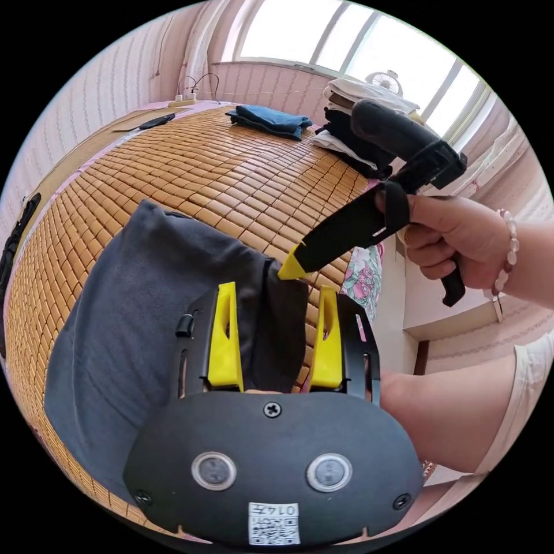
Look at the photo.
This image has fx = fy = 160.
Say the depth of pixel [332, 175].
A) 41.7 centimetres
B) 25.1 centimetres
A
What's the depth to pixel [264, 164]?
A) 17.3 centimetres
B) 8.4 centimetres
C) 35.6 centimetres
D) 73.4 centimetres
C
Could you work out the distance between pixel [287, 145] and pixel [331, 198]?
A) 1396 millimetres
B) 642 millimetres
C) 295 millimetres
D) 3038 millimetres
C
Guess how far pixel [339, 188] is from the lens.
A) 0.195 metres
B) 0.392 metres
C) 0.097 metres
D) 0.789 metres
B
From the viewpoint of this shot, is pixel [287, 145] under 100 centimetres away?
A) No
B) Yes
B
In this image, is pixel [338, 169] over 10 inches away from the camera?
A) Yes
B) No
A
